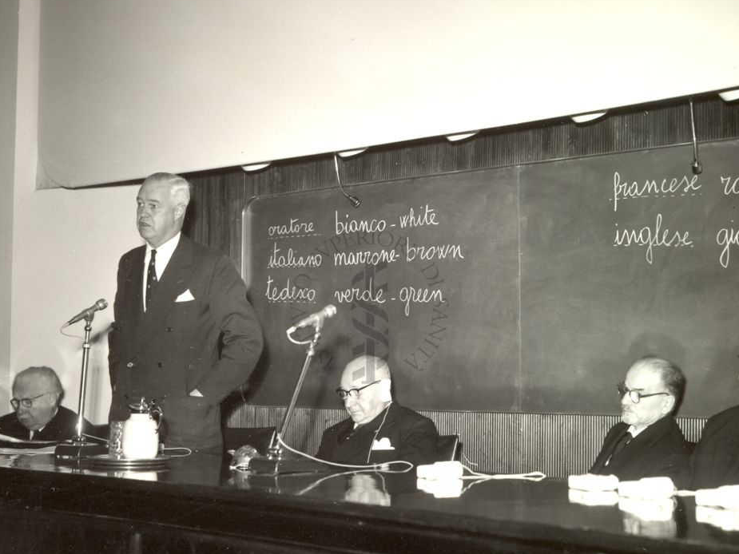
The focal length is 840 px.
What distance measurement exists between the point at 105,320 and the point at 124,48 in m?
1.47

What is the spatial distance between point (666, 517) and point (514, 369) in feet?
6.57

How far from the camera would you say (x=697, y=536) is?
1419 mm

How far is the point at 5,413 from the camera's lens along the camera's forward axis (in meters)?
4.37

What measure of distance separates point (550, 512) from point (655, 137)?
2.07m

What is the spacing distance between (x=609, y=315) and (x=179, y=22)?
8.39 ft

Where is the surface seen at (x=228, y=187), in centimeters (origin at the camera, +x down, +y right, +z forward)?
(-48, -76, 451)

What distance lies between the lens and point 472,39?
333cm

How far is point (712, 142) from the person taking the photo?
126 inches

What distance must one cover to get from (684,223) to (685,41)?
727 mm

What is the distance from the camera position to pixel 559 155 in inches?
139

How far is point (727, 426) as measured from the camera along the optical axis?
2.64 m

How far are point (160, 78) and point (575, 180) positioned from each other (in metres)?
2.18

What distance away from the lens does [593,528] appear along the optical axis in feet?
4.86

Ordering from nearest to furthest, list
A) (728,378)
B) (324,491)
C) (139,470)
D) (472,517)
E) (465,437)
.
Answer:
1. (472,517)
2. (324,491)
3. (139,470)
4. (728,378)
5. (465,437)

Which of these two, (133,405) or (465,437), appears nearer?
(133,405)

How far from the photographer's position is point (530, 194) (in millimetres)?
3593

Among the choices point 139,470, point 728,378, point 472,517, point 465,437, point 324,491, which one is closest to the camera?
point 472,517

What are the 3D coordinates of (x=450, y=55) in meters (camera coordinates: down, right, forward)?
(-0.89, 0.33, 3.39)

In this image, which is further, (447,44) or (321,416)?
(321,416)

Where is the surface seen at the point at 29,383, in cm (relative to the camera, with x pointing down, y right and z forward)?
(49, -155, 380)

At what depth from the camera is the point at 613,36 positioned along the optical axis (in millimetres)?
2972

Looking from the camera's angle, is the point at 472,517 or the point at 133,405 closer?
the point at 472,517
